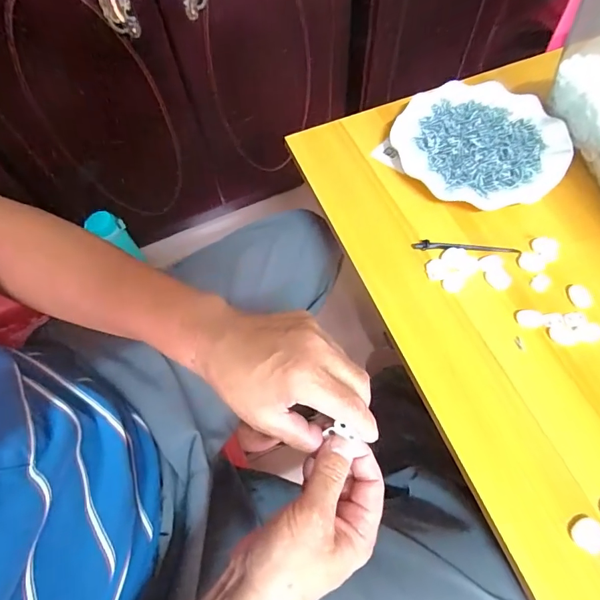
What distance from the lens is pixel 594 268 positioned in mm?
397

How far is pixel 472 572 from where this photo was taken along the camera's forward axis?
1.029 feet

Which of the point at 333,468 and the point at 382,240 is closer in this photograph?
the point at 333,468

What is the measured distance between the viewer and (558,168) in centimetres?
42.6

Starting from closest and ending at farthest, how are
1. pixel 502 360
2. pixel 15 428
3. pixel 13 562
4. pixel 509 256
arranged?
pixel 13 562
pixel 15 428
pixel 502 360
pixel 509 256

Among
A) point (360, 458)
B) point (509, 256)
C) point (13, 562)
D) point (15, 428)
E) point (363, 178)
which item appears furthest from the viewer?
point (363, 178)

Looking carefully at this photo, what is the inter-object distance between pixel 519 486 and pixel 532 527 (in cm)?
2.9

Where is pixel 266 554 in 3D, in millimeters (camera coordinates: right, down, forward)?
(-21, 157, 248)

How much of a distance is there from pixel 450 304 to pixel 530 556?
210 millimetres

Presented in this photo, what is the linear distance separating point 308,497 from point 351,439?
0.057m

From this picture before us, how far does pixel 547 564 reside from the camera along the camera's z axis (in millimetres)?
298

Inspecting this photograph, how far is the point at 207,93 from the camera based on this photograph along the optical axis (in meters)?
0.796

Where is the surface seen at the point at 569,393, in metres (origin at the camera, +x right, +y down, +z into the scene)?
(0.233, 0.081, 0.347)

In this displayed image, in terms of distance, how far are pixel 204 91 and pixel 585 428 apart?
2.660 feet

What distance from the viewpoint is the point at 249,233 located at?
1.742ft

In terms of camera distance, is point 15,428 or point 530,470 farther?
point 530,470

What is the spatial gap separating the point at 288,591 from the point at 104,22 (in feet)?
2.407

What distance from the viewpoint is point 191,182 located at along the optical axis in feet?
3.111

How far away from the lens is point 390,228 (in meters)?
0.428

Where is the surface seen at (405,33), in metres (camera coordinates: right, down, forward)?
(0.218, -0.553, 0.830)

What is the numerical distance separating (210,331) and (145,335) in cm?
5.5

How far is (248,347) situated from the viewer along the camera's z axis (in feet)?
0.917

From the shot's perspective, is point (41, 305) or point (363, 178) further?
point (363, 178)
